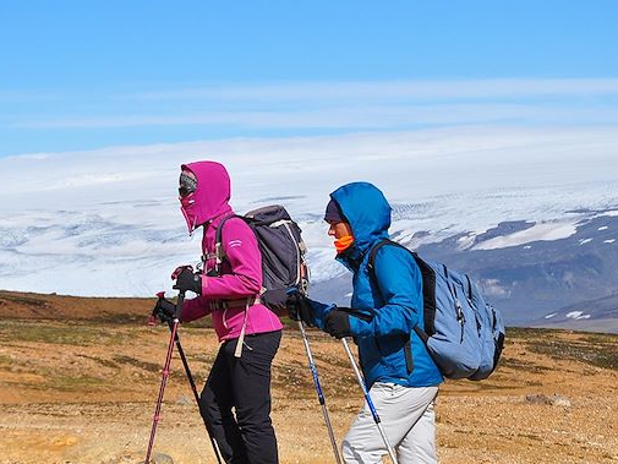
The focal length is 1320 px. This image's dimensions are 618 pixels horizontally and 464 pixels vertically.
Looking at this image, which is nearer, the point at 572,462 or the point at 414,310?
the point at 414,310

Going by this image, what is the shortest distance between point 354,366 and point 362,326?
4.15 ft

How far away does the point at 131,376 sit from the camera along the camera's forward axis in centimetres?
3838

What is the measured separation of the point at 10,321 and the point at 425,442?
41662mm

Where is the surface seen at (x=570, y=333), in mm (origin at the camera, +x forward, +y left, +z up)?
(69625, -13633, -5304)

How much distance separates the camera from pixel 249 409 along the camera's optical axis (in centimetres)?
1181

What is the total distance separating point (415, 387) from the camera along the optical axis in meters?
9.90

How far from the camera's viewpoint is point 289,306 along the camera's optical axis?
35.3ft

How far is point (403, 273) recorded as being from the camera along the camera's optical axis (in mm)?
9716

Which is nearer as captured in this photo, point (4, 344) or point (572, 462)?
point (572, 462)

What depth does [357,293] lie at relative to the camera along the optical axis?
993 cm

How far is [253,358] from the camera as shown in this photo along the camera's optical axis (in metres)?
11.7

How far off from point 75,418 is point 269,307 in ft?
33.3

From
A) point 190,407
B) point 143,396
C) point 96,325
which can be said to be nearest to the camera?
point 190,407

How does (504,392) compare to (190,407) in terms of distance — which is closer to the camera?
(190,407)

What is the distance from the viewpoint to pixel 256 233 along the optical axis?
464 inches

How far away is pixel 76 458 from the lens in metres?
17.3

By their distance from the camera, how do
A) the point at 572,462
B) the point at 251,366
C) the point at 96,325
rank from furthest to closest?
the point at 96,325
the point at 572,462
the point at 251,366

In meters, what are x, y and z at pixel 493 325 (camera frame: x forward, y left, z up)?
(10.21, -1.41, -0.71)

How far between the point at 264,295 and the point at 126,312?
52.2m

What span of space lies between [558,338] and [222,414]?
178 feet

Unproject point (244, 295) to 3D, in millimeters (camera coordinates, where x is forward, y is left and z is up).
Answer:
(11422, 561, -551)

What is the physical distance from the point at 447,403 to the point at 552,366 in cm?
2587
